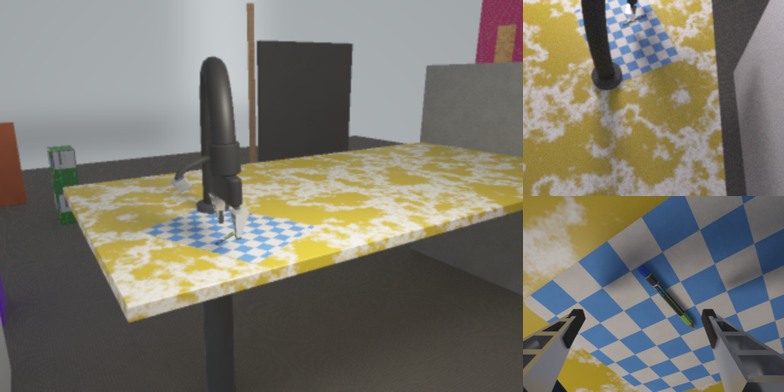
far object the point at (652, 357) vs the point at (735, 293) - the point at (652, 357)
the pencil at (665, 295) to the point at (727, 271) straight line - 2 inches
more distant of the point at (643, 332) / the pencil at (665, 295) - the point at (643, 332)
